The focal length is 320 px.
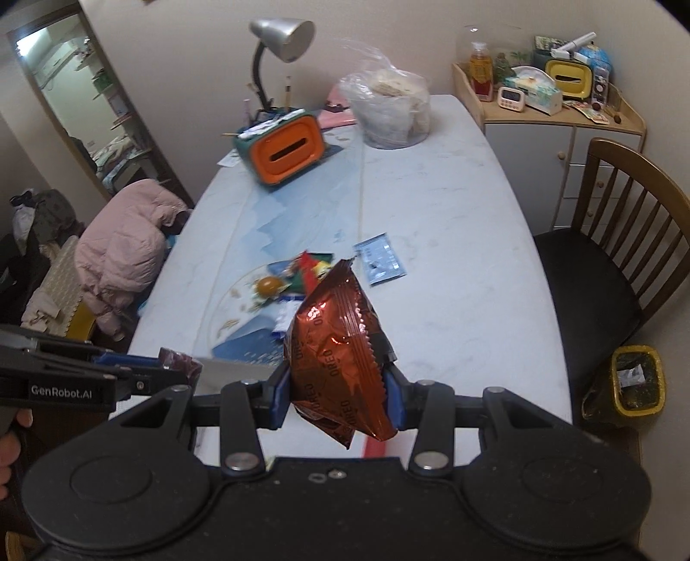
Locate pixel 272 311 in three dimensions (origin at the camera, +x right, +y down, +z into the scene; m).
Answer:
(-0.113, 0.029, 0.537)

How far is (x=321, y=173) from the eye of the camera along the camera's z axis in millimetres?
750

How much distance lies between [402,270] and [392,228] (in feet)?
0.35

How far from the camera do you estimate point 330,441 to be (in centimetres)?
38.6

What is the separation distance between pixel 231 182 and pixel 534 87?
918mm

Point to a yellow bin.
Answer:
(634,380)

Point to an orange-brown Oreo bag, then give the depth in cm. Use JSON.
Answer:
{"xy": [339, 340], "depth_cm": 12.4}

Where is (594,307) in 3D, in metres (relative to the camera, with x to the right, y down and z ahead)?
(0.698, 0.034, 0.675)

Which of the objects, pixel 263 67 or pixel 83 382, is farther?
pixel 263 67

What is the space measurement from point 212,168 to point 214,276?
90.0 cm

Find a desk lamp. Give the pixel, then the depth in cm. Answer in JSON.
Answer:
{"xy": [280, 39], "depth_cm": 61.5}

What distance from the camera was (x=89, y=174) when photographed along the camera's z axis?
1.66 m

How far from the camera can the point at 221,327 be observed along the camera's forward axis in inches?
21.46

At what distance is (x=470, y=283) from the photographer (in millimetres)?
469

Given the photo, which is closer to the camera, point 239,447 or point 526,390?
point 239,447

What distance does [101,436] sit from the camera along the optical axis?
0.174 feet

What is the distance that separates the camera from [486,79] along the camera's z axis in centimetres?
69.8

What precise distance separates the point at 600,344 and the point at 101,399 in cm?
93.9

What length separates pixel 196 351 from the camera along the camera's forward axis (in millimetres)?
527

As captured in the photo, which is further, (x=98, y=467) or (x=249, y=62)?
(x=249, y=62)
